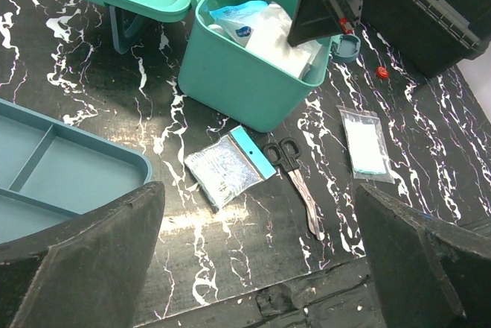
Considering only the image's vertical axis, to reach the teal-green rounded plastic box at 228,78, which way does the darker teal divided plastic tray at 40,171 need to move?
up

Is the darker teal divided plastic tray at 40,171 sitting left or right of the teal-green rounded plastic box at 228,78 in the photo?
left

